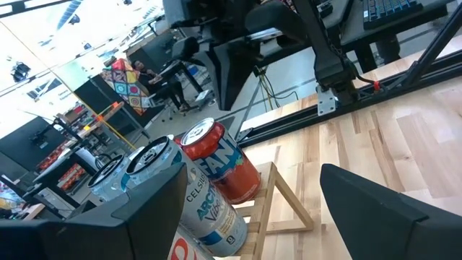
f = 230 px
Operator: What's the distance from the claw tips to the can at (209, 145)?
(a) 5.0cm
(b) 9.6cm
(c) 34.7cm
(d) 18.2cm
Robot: d
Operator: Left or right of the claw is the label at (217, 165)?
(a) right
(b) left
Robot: b
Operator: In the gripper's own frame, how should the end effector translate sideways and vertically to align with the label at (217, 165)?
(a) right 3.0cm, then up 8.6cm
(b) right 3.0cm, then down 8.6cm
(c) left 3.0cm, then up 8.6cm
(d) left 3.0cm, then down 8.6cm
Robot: d
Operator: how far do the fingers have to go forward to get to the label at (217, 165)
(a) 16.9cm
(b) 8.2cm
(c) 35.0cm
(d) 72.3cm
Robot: a
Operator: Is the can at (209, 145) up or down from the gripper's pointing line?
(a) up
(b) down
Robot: b
